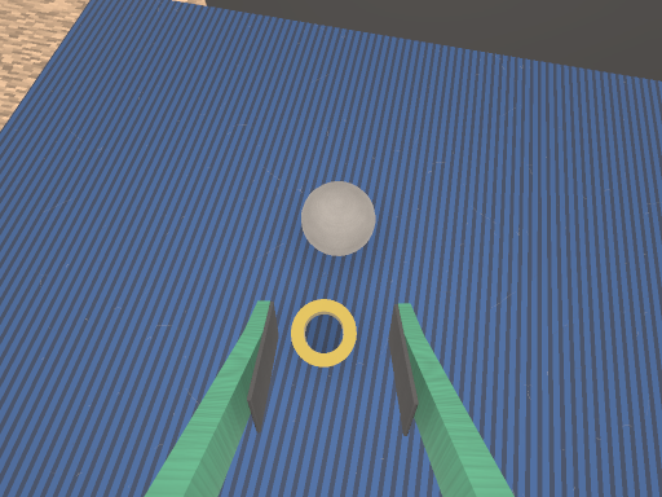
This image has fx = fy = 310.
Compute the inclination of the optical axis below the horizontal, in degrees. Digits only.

71

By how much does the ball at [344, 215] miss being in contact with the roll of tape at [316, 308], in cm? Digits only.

4

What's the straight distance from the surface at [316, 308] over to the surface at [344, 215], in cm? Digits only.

8

